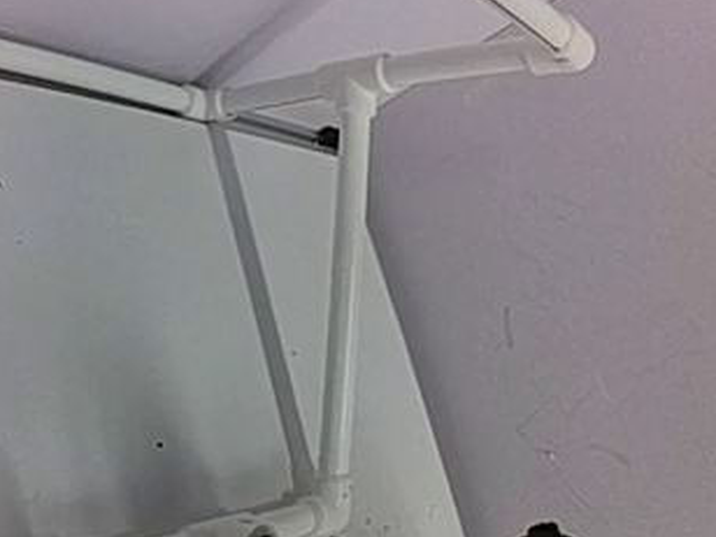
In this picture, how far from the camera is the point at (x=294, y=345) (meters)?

0.716 m.

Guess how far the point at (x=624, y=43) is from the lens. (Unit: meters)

0.781 m.

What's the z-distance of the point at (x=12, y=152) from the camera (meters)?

0.548 m.

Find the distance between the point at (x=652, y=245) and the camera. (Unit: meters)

0.758 m.

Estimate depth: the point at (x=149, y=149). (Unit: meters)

0.673 m.

